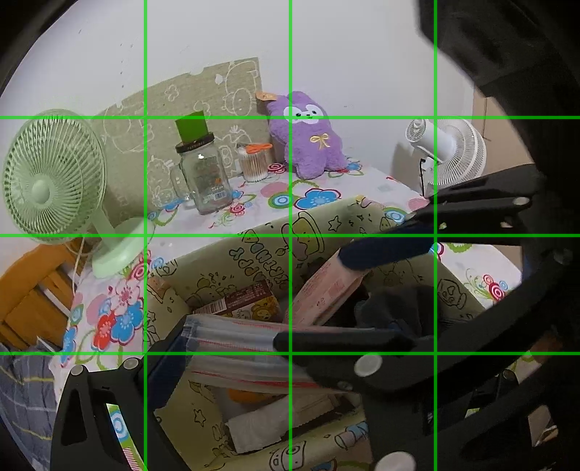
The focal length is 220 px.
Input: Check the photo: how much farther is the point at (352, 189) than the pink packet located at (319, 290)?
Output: 23.3 centimetres.
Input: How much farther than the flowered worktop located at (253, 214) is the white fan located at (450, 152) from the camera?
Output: 14.4 centimetres.
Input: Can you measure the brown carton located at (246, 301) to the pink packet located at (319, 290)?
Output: 5.7 centimetres.
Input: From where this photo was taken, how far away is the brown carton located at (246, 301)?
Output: 16.7 centimetres.
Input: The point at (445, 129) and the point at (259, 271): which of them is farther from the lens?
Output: The point at (445, 129).
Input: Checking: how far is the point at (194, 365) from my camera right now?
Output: 8.2 centimetres.
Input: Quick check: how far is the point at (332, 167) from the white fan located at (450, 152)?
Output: 43.1 centimetres.
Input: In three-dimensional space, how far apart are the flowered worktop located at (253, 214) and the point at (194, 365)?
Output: 30.8 centimetres.
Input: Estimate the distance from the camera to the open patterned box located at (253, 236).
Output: 16.8 centimetres.
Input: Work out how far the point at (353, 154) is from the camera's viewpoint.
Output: 62.1 centimetres.
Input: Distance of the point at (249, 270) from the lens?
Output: 18.0 centimetres.
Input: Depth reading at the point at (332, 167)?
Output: 43.8 centimetres.
